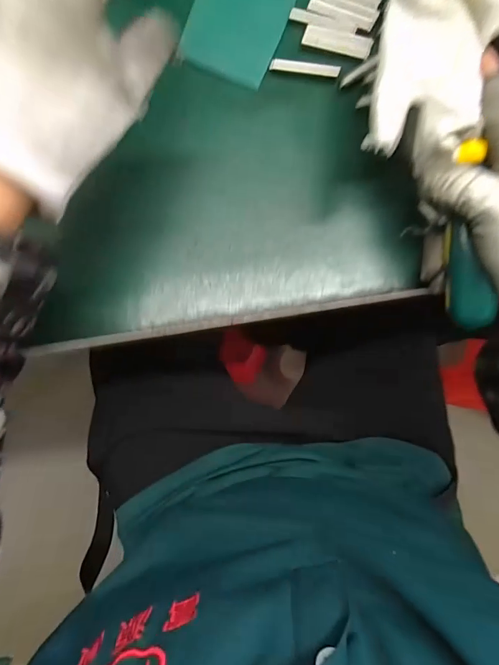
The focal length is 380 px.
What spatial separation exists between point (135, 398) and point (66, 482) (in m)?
0.14

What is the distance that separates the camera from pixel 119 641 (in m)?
0.18

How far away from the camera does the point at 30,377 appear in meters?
0.41

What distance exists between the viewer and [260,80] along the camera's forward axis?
0.27 m

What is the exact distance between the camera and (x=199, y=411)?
16.96 inches

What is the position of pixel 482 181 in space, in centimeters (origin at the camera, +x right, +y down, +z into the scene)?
(12.3, -8.0, 20.0)

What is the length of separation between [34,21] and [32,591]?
18.74 inches

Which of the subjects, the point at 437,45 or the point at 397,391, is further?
the point at 397,391

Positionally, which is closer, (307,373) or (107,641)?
(107,641)

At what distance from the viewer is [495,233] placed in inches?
7.84

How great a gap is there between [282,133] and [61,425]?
1.263 ft

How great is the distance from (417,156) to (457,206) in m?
0.04

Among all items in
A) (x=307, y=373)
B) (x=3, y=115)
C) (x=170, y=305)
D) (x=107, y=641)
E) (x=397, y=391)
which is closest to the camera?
(x=3, y=115)

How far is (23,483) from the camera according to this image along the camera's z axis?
0.40 meters

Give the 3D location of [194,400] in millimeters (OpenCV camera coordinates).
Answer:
(-63, 78, 430)

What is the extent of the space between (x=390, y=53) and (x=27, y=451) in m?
0.46

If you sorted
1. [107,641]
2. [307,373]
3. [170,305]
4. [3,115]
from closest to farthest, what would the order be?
[3,115] < [107,641] < [170,305] < [307,373]

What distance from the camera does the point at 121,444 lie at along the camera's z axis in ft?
1.27

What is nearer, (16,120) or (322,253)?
(16,120)

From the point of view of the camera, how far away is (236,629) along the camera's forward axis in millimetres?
168

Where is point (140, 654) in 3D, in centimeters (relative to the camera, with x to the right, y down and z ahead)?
(-4.7, 14.0, 16.4)

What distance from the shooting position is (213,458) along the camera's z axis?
14.72 inches

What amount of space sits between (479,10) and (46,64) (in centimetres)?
21.1
